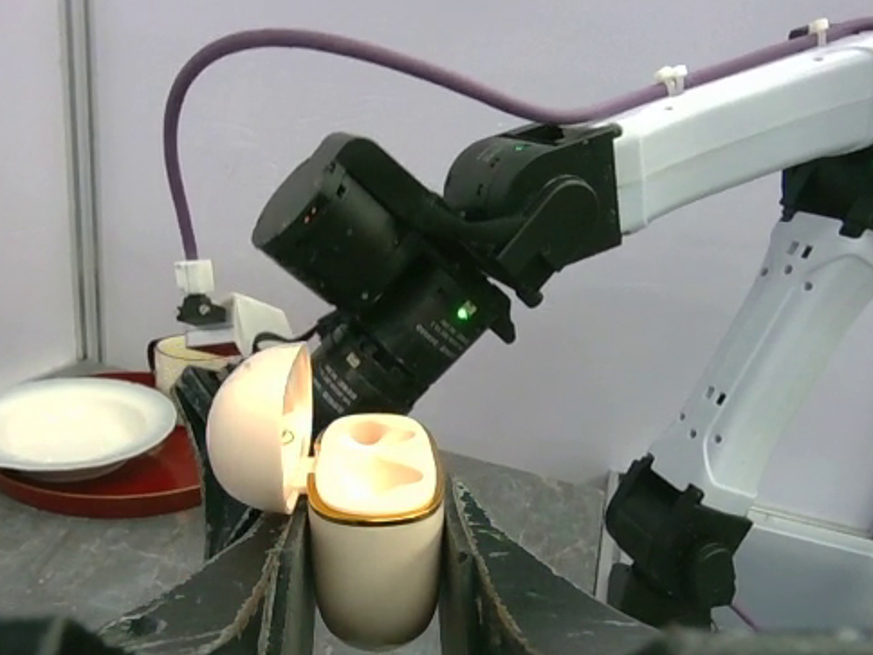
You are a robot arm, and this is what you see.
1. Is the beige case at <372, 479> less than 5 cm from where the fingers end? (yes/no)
Yes
